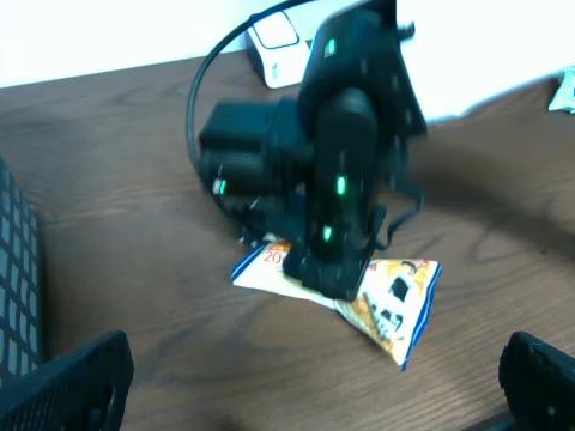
* **depth gap point (198, 255) vs point (498, 404):** 10.4 cm
* **camera distance point (252, 269) minus point (337, 95):** 24.0 cm
* **farther from camera (point (309, 304) vs point (513, 228)):** point (513, 228)
* **point (248, 53) camera range:** 73.8 cm
* **point (309, 304) ↔ point (498, 404) distance:** 21.3 cm
* **point (198, 255)–point (252, 269) distance:** 7.2 cm
* **distance point (513, 228) to point (248, 53):** 54.9 cm
